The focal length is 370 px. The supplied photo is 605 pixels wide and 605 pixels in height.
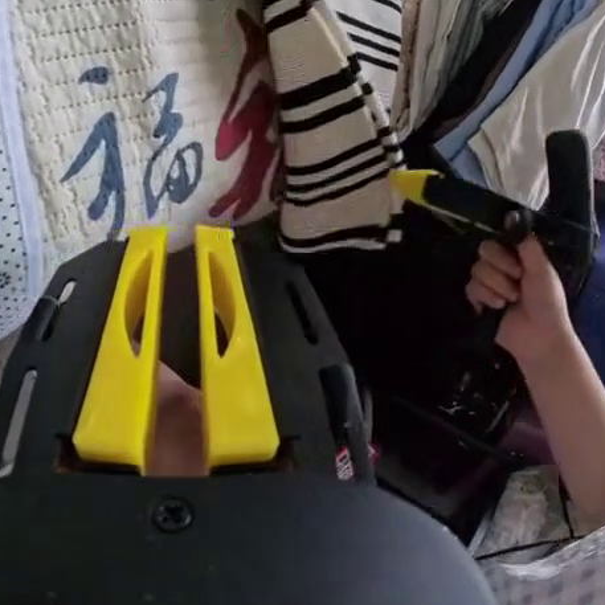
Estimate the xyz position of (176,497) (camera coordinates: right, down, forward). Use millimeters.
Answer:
(-17, 31, 53)

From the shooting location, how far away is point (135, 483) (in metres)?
0.05

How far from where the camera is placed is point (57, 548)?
4.1cm

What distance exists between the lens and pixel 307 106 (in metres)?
0.35

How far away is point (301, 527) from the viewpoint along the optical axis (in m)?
0.06

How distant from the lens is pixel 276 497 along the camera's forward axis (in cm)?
5.8

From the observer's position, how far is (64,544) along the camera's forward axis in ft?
0.14

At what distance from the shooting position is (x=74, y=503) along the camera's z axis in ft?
0.15

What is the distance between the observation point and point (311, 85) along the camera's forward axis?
0.34 m

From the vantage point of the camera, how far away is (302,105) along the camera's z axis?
350 millimetres
